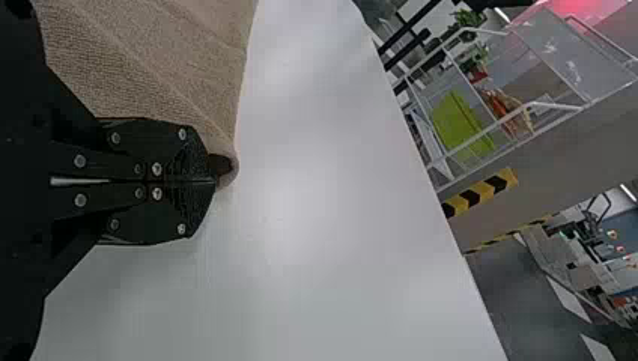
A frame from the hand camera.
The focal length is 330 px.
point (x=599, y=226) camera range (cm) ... 862.2
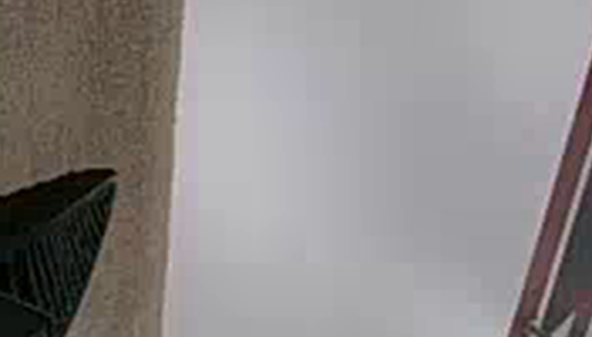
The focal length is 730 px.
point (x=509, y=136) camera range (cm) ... 50.6
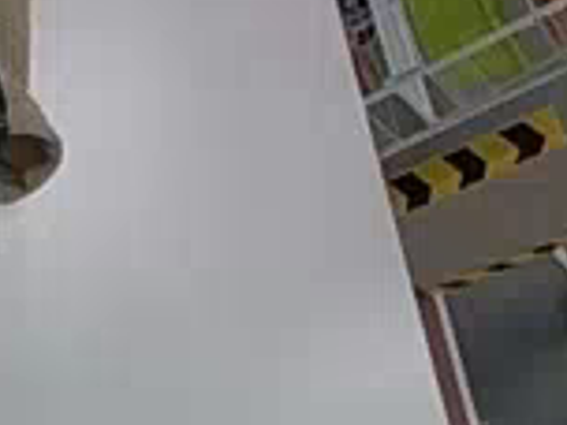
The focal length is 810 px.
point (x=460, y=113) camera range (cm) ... 200.1
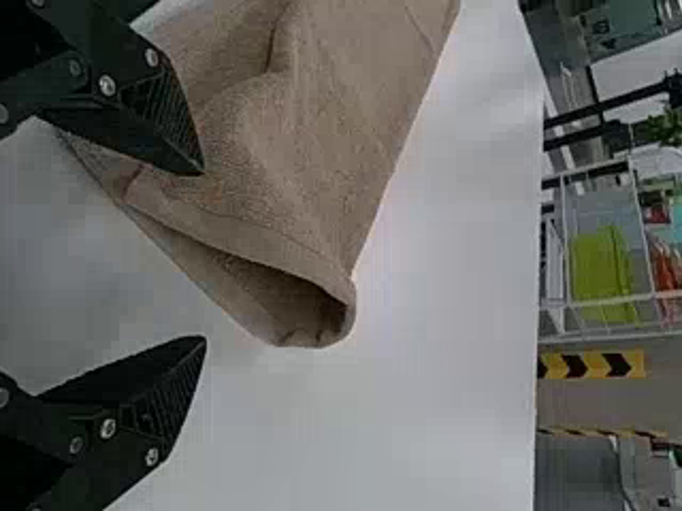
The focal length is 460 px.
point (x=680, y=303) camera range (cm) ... 147.2
